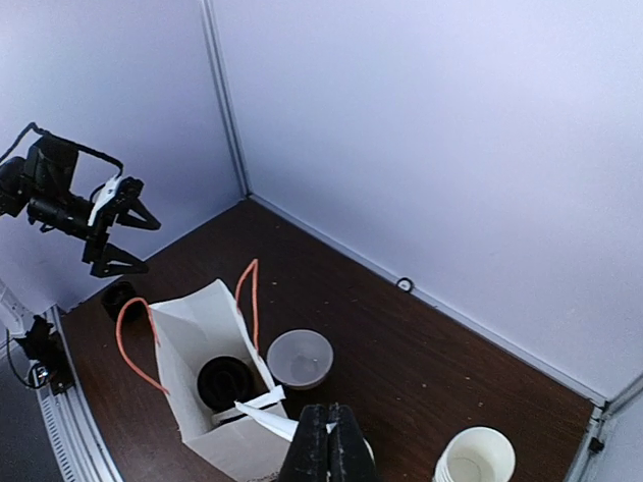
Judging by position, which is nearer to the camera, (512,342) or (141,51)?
(512,342)

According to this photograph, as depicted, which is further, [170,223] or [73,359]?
[170,223]

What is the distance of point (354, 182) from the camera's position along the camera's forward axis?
743 mm

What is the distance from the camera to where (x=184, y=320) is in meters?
0.46

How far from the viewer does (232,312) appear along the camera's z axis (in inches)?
18.67

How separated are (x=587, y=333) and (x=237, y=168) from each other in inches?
40.90

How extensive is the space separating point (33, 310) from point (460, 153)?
1.14m

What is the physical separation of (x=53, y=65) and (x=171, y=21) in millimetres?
322

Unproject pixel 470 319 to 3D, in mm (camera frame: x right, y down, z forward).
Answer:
(317, 168, 681)

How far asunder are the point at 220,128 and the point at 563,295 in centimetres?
97.1

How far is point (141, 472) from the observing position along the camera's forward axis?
1.548ft

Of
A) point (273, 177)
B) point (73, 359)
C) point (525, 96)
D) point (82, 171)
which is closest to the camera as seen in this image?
point (525, 96)

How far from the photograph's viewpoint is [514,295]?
571 millimetres

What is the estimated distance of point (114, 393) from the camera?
1.951ft

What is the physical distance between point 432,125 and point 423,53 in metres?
0.12

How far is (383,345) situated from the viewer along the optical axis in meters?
0.66

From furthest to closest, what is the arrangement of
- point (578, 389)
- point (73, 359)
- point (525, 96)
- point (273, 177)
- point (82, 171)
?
point (273, 177) → point (82, 171) → point (73, 359) → point (578, 389) → point (525, 96)

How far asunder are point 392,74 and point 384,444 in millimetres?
619

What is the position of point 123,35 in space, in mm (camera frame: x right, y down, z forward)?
(-485, -499, 644)

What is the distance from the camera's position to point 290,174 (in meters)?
0.91

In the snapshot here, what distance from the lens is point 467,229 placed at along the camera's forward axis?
0.58 meters

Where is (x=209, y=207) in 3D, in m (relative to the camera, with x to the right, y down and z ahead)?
(-0.362, -0.108, 1.075)

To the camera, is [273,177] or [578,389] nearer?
[578,389]
